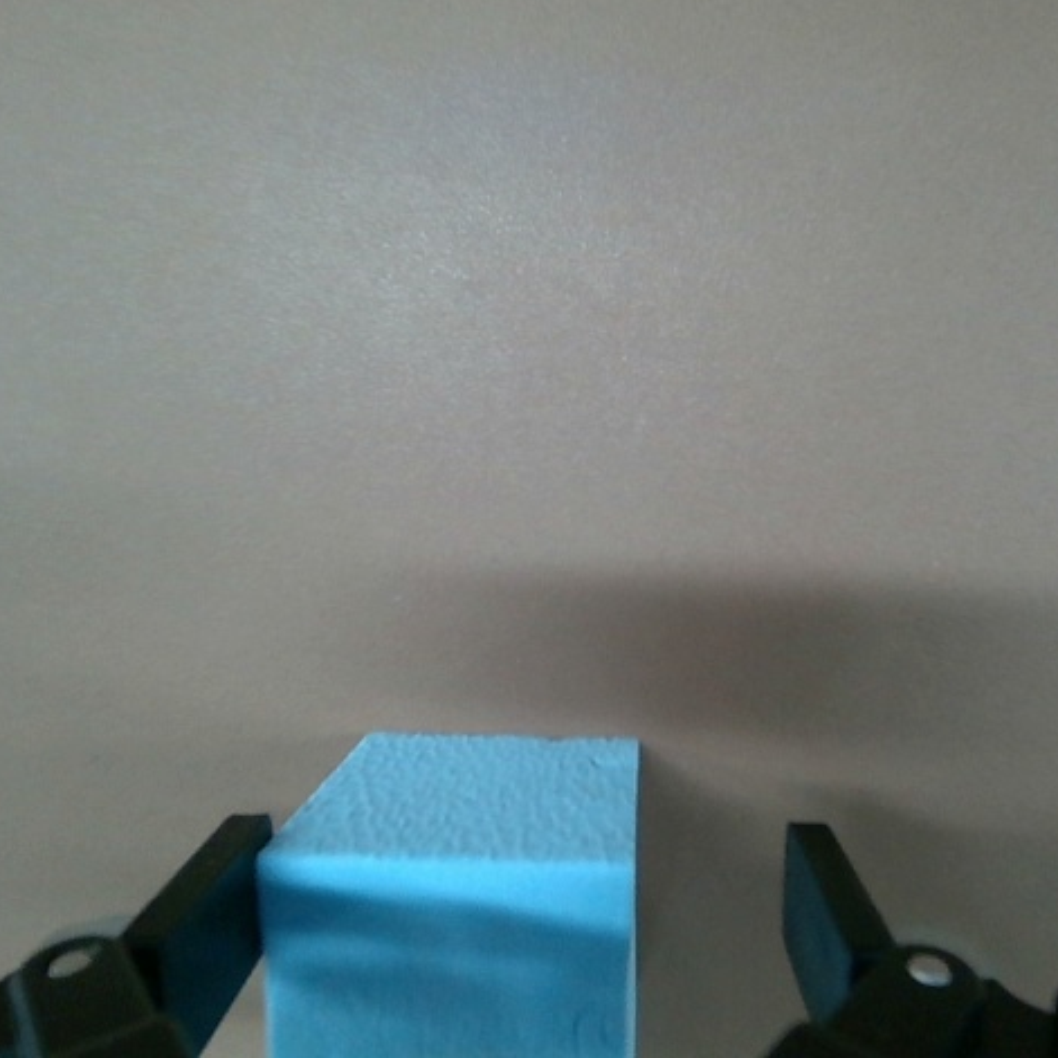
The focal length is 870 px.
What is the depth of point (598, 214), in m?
0.182
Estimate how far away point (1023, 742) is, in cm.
18.7
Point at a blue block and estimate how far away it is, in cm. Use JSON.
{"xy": [445, 890], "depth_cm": 13.6}
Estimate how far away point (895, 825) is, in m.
0.189
